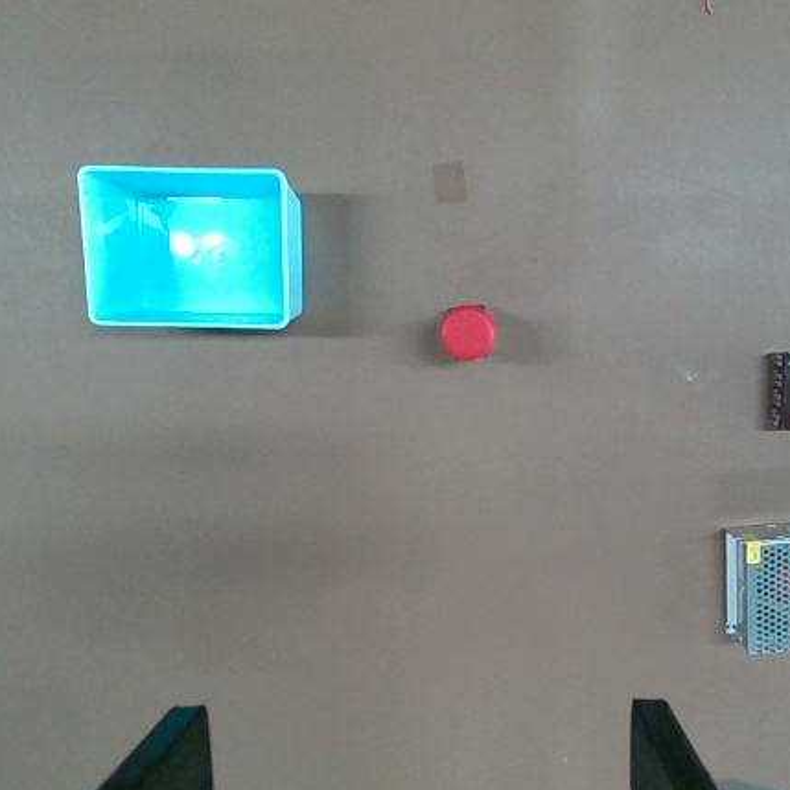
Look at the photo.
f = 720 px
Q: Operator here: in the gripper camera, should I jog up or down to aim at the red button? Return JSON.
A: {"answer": "up"}
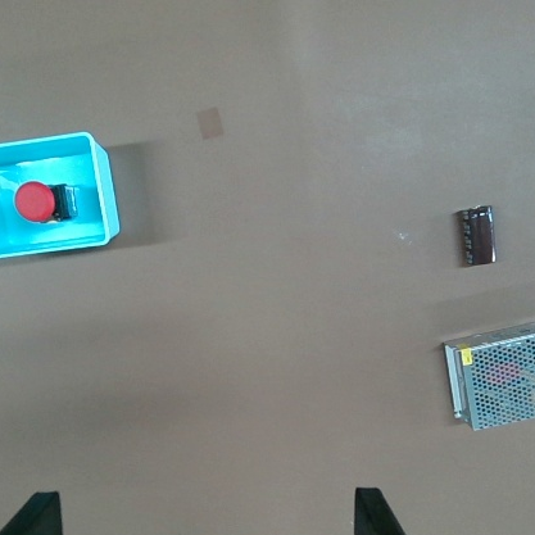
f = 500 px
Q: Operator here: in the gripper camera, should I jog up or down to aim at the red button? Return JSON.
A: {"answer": "up"}
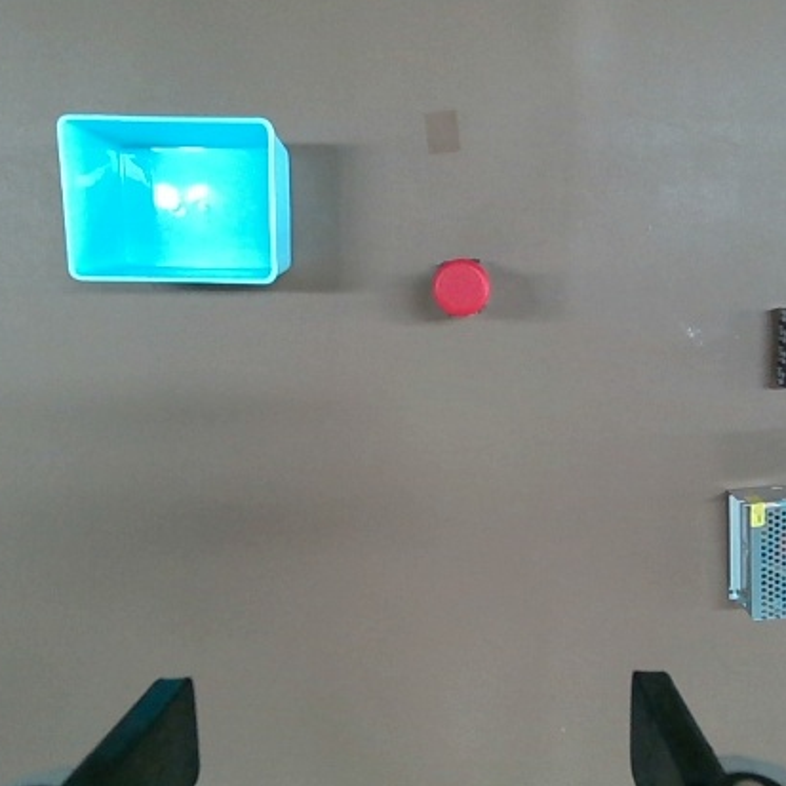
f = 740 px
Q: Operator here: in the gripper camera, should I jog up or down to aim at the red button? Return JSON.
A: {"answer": "up"}
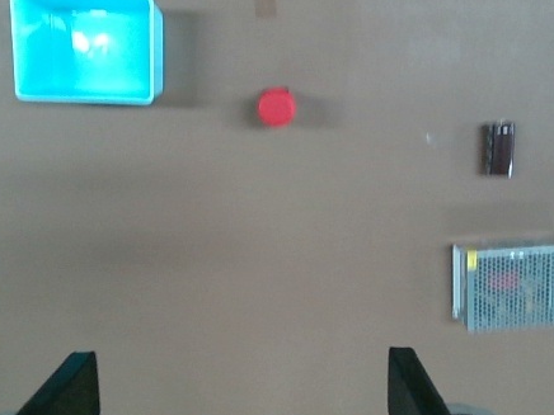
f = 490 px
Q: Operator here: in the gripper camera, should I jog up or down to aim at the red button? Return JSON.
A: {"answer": "up"}
